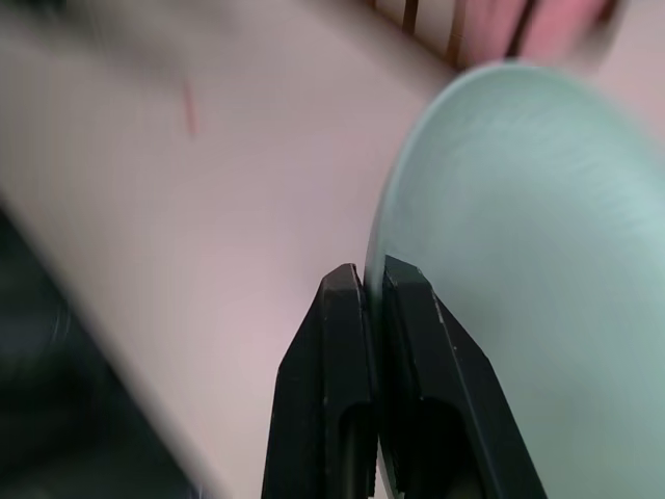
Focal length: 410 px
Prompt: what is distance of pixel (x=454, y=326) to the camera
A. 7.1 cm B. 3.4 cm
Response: A.

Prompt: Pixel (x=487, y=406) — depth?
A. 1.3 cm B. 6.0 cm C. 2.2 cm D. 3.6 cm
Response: B.

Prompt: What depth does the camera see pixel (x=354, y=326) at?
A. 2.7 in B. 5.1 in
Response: A.

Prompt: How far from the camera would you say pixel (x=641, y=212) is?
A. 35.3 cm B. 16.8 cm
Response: B.

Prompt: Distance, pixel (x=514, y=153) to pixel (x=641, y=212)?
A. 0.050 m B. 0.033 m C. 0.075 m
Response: C.

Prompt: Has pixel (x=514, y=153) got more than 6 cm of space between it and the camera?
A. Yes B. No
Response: A.

